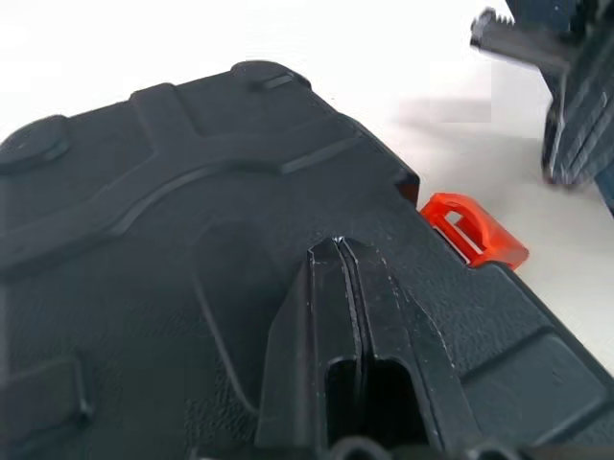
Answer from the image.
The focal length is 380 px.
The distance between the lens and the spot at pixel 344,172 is 12.0 centimetres.
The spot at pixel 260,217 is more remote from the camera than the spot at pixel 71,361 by 2.6 centimetres.
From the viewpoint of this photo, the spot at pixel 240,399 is 7.9 centimetres away.
